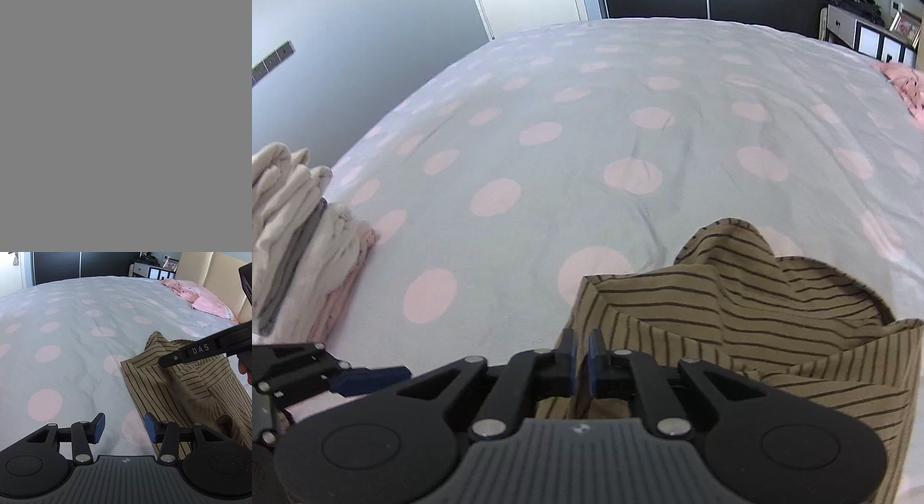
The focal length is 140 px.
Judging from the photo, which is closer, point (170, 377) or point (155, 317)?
point (170, 377)

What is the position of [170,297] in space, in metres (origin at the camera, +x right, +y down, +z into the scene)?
(0.293, -0.535, 0.823)

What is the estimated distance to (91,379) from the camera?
291 mm

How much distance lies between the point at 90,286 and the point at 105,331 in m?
0.614

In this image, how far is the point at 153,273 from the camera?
4.233ft

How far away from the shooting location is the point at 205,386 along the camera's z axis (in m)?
0.286

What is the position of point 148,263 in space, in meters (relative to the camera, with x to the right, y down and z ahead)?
(0.297, -1.547, 1.489)

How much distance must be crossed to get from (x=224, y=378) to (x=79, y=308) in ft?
1.883

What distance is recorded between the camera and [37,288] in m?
0.800

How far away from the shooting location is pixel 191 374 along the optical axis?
0.930 ft

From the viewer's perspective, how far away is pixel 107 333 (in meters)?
0.417

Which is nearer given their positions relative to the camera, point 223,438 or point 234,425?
point 223,438

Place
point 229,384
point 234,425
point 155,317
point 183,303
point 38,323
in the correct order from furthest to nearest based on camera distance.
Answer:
point 183,303 > point 155,317 > point 38,323 > point 229,384 > point 234,425

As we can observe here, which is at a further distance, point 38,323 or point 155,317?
point 155,317

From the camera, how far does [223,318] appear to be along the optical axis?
75.7 cm

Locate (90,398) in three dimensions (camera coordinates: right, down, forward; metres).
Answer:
(-0.064, 0.036, 0.261)

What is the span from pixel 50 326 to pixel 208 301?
959 mm

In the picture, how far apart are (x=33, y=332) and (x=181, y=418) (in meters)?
0.486

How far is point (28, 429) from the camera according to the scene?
198mm

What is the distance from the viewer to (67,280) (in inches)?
36.35

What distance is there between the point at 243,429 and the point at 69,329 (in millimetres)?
537

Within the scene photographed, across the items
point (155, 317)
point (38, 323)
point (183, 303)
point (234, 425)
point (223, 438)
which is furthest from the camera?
point (183, 303)

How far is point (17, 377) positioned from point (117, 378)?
0.234m
